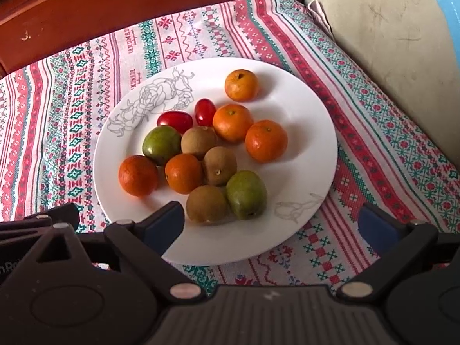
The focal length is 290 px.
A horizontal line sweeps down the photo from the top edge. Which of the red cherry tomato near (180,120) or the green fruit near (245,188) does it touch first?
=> The red cherry tomato.
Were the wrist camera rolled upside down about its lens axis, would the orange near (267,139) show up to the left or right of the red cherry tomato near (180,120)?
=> Left.
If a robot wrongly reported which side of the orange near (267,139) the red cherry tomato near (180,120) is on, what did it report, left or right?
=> Right.
